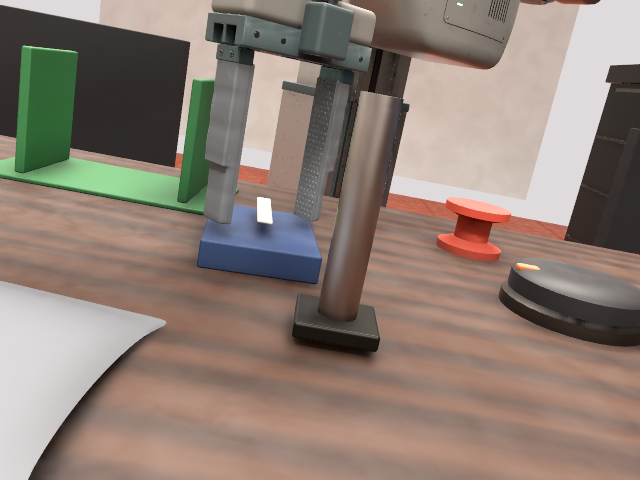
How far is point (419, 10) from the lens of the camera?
2.951 feet

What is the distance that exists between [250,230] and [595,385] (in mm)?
268

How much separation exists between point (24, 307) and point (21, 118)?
0.364m

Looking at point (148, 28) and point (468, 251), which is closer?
point (468, 251)

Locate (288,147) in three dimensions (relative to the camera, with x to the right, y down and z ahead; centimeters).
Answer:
(-5.8, -17.1, 113.0)

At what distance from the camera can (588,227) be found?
2.872 meters

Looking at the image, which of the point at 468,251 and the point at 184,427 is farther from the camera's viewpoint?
the point at 468,251

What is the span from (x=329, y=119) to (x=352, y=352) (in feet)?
0.736

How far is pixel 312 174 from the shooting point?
52.4 centimetres

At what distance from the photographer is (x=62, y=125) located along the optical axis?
66.5cm

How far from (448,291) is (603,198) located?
2575 millimetres

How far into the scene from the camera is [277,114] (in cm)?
714.3

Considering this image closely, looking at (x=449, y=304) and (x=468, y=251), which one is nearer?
(x=449, y=304)

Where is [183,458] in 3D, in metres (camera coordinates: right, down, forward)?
(-0.052, 0.083, 0.234)

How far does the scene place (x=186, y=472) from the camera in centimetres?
22.6

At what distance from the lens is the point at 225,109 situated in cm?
44.0

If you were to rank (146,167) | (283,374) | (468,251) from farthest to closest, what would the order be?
(146,167) > (468,251) > (283,374)

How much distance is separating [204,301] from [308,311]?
0.231 ft

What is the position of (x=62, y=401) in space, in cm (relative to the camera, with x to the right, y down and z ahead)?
(-9.7, 6.1, 23.0)

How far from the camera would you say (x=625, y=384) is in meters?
0.384

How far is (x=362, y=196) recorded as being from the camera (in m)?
0.337

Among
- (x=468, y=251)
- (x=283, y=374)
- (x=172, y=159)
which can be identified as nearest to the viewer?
(x=283, y=374)

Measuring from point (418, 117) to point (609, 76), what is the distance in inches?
168.96
